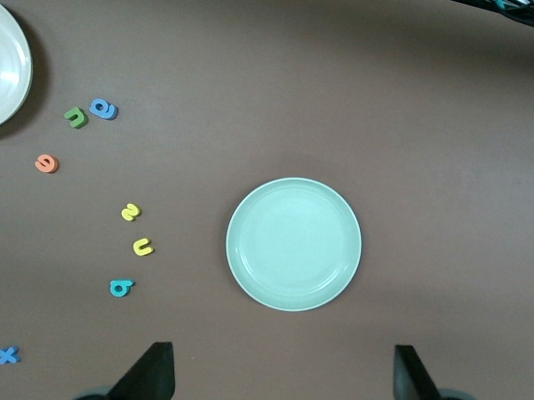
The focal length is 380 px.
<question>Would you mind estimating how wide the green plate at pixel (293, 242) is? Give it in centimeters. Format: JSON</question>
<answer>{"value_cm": 20}</answer>
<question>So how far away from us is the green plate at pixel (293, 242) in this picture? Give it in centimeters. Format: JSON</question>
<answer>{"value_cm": 57}</answer>
